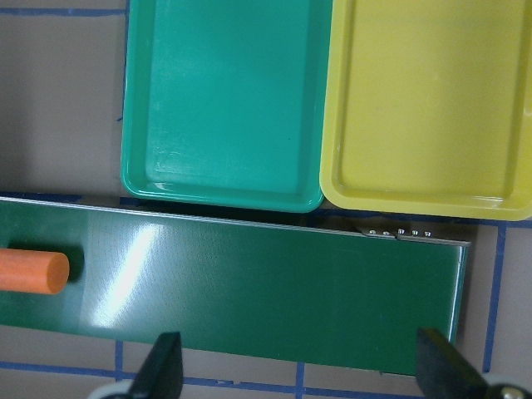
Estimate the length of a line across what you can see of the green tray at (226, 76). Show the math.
Real size ≈ 24.2 cm
Opposite edges: (125, 96), (324, 106)
Size in the image = √((324 - 125)² + (106 - 96)²) = 199 px
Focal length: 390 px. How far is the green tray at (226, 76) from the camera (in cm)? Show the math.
Depth = focal length · real size / size in the image = 390 · 24.2 / 199 = 47.4 cm
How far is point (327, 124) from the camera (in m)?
0.451
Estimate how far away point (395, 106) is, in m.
0.472
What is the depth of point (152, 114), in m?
0.491
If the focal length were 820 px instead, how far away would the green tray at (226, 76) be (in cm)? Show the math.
Depth = focal length · real size / size in the image = 820 · 24.2 / 199 = 99.7 cm
